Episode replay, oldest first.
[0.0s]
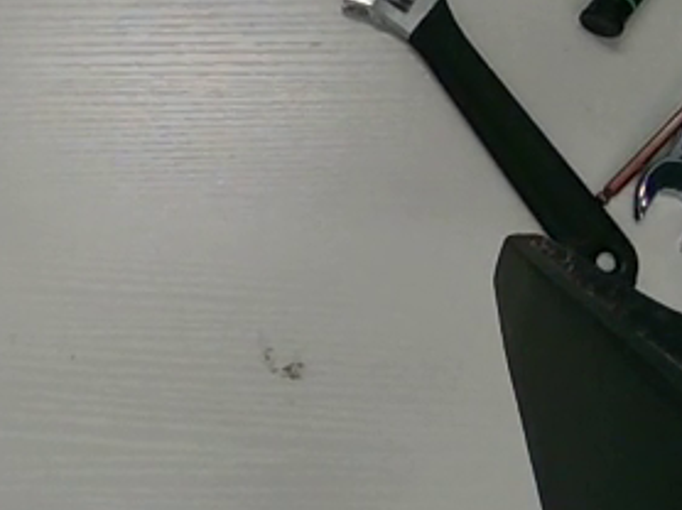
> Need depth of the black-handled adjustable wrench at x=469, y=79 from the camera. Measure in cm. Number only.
37.5
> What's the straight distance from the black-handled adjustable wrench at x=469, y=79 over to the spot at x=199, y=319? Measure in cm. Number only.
14.0
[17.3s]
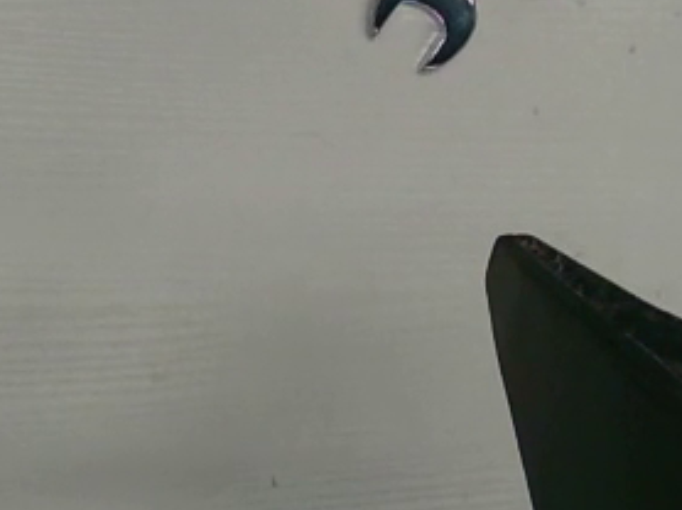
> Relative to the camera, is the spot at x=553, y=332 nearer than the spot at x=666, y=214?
yes
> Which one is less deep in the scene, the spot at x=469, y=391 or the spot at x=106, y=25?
spot at x=106, y=25
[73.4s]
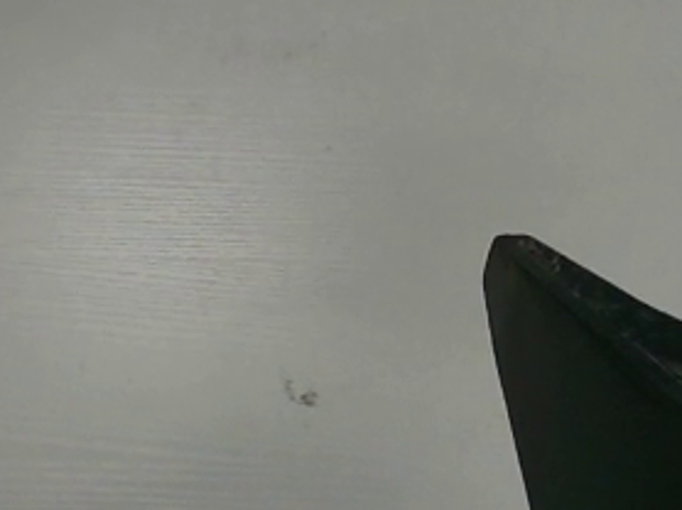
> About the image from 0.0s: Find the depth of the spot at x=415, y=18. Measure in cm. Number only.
38.0
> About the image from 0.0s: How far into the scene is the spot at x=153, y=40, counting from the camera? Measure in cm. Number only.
38.0
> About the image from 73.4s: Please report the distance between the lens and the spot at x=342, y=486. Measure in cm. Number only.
46.1
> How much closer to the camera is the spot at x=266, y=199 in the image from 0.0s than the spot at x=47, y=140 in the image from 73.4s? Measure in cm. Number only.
11.5
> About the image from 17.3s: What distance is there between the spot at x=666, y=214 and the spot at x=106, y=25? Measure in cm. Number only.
20.2
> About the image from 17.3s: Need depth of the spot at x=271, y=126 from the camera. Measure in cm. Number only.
30.4
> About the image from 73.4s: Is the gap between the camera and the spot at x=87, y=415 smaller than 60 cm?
yes
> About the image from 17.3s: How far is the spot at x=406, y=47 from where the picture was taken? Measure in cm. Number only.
30.7
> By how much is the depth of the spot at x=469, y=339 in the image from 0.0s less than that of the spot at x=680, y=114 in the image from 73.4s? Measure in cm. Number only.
15.7
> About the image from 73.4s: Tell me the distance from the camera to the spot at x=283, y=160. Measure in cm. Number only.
50.2
